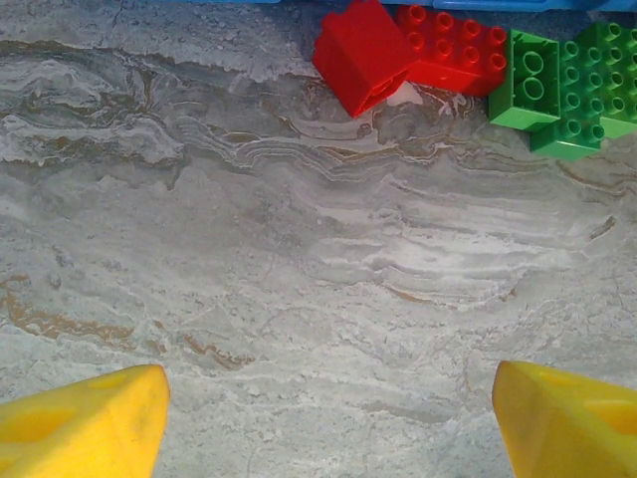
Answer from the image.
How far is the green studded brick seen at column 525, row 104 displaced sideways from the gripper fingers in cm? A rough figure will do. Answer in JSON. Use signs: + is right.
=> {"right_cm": 11}
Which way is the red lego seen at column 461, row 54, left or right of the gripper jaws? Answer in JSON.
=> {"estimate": "right"}
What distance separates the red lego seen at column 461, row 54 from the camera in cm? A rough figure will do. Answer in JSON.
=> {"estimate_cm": 20}
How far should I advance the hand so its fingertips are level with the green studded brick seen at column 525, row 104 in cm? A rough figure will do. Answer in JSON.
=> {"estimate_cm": 16}
